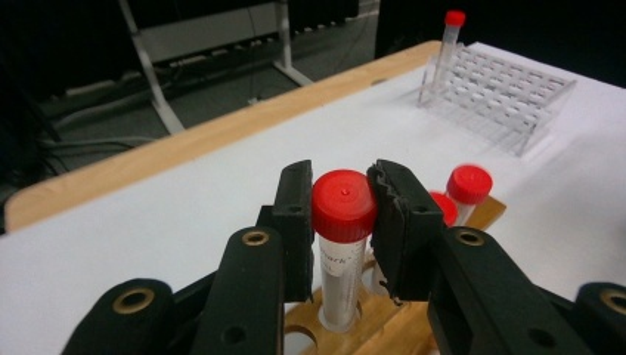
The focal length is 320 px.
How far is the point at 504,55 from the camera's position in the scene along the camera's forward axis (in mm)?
593

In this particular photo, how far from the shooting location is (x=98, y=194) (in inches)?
14.79

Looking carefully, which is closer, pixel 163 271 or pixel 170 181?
pixel 163 271

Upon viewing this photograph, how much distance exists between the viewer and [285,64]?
1.866m

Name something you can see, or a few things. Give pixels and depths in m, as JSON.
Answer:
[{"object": "tube", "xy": [341, 244], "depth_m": 0.089}, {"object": "wooden rack", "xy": [412, 326], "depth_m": 0.226}]

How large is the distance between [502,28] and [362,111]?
0.869m

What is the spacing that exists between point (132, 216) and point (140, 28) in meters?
1.426

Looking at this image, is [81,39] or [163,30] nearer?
[163,30]

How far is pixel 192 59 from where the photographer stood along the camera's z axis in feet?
6.735

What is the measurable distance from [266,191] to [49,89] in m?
1.947

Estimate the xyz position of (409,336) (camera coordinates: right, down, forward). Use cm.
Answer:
(6.7, 11.0, 22.1)

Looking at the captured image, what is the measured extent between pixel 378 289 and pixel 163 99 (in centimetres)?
167.3

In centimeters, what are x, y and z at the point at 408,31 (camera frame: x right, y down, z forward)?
(43.9, -67.4, 147.4)

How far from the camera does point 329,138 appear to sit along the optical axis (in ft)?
1.370

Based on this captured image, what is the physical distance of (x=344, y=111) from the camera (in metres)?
0.463

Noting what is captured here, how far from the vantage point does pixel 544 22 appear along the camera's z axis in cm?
90.8

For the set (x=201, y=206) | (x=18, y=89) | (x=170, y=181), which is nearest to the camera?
(x=201, y=206)

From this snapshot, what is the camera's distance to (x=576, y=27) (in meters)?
0.836
